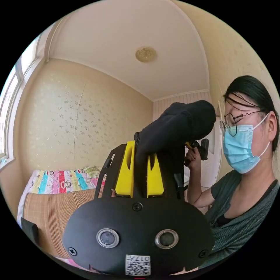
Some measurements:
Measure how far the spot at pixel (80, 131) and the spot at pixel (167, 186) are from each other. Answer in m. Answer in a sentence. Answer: My estimate is 1.76 meters.
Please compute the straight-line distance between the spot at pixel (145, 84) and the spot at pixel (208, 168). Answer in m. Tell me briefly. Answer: Approximately 2.97 meters.
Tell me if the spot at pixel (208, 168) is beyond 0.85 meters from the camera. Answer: yep
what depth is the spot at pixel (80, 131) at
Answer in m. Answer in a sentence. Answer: It's 1.33 meters away.
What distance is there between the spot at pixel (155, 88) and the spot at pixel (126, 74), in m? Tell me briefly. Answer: Approximately 0.99 meters.
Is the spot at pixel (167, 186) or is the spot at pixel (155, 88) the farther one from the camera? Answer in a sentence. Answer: It would be the spot at pixel (155, 88).
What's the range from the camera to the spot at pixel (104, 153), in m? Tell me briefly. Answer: 1.70 meters from the camera.
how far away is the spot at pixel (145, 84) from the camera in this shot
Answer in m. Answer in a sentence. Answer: Its depth is about 2.05 meters.
